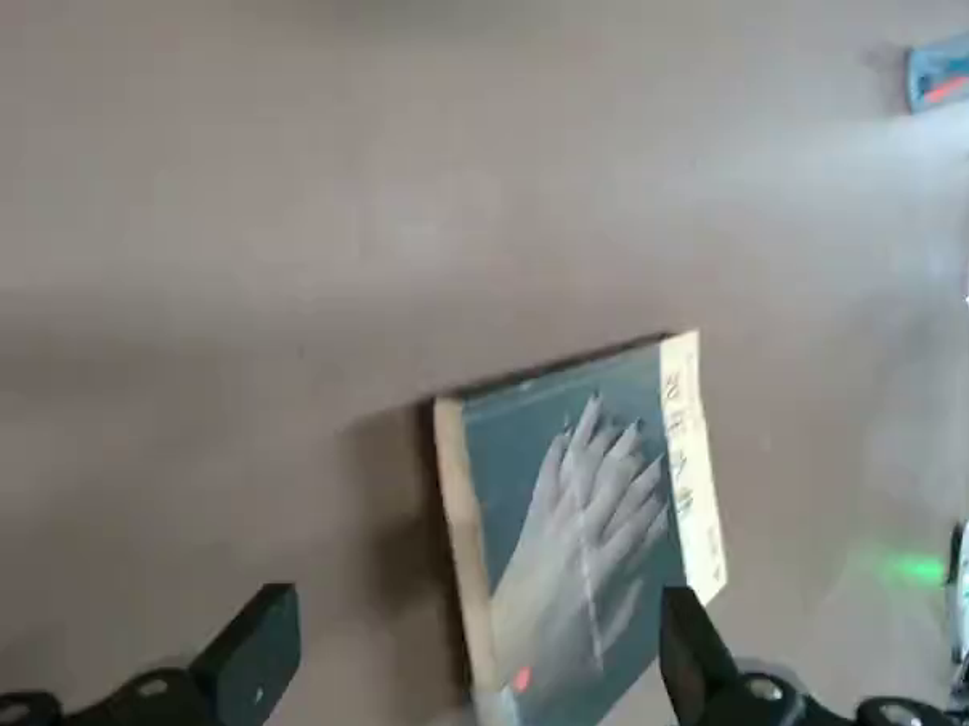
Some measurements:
Operator: What's the left/right, up/down, in/out move that gets the jaws onto the book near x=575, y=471, in inches?
Robot: Right by 1.3 inches; up by 0.0 inches; forward by 4.8 inches
